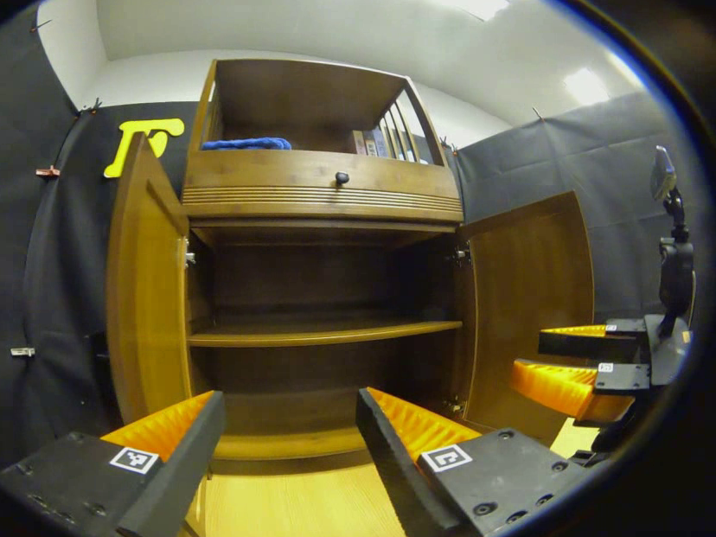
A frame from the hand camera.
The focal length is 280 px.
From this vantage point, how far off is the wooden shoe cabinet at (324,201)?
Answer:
Looks like 47.3 cm.
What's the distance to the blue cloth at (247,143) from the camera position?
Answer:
About 48.2 cm.
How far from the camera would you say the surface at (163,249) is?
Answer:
I'd say 24.5 cm.
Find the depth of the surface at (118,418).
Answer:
It's roughly 53.0 cm from the lens.
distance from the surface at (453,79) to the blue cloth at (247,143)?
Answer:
approx 265.4 cm
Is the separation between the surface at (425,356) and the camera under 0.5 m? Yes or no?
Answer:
No.
